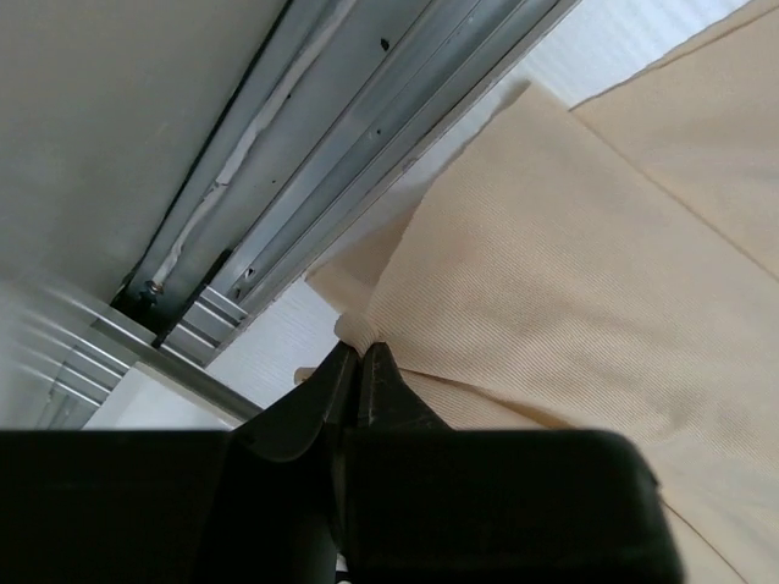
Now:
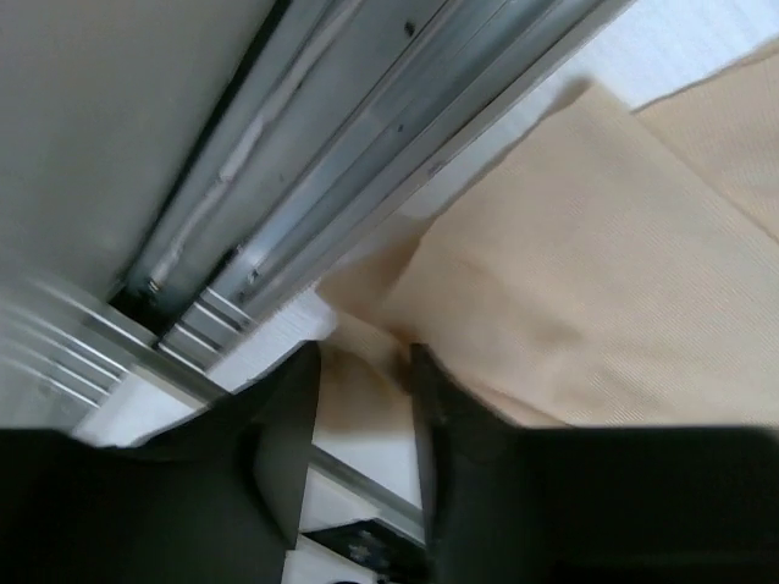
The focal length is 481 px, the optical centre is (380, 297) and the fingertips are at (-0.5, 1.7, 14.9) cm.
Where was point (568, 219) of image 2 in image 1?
[524, 203]
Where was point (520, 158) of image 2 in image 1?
[478, 150]
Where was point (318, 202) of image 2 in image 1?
[304, 202]
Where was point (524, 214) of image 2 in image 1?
[486, 200]
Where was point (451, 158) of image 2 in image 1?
[421, 154]
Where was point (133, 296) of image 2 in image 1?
[134, 298]
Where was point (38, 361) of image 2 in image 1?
[47, 364]
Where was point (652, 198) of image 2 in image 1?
[593, 182]
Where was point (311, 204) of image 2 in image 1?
[299, 204]
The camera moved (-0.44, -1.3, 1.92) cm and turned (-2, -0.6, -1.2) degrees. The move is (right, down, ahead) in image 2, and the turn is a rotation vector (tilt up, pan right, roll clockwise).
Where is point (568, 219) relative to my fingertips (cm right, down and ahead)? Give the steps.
In image 1: (524, 203)
Lens distortion: small
Without the rotation = (524, 203) rotated by (2, 0.6, 1.2) degrees = (533, 188)
Disparity in x = 533 - 568 = -35 px
Pixels from centre = 533 - 380 = 153 px
Depth = (focal length * move right - pixels from centre * move ahead) / disparity = (481 * (-0.44) - 153 * 1.92) / (-35) = (-211.64 - 293.76) / (-35) = -505.4 / (-35) = 14.4 cm
Right of the camera = (x - centre x) * depth / focal length = (568 - 380) * 14.4 / 481 = 5.6 cm
Down from the camera = (y - centre y) * depth / focal length = (219 - 297) * 14.4 / 481 = -2.3 cm
From the fingertips = (right, down, depth) - fingertips = (5.6, -2.3, 14.4) - (-0.5, 1.7, 14.9) = (6.1, -4.0, -0.5) cm
Is that point where the fingertips would close? no
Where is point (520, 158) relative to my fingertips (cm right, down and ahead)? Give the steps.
In image 1: (478, 150)
Lens distortion: small
Without the rotation = (478, 150) rotated by (2, 0.6, 1.2) degrees = (488, 133)
Disparity in x = 488 - 520 = -32 px
Pixels from centre = 488 - 380 = 108 px
Depth = (focal length * move right - pixels from centre * move ahead) / disparity = (481 * (-0.44) - 108 * 1.92) / (-32) = (-211.64 - 207.36) / (-32) = -419 / (-32) = 13.1 cm
Right of the camera = (x - centre x) * depth / focal length = (520 - 380) * 13.1 / 481 = 3.8 cm
Down from the camera = (y - centre y) * depth / focal length = (158 - 297) * 13.1 / 481 = -3.8 cm
From the fingertips = (right, down, depth) - fingertips = (3.8, -3.8, 13.1) - (-0.5, 1.7, 14.9) = (4.3, -5.5, -1.8) cm
Is that point where the fingertips would close? no
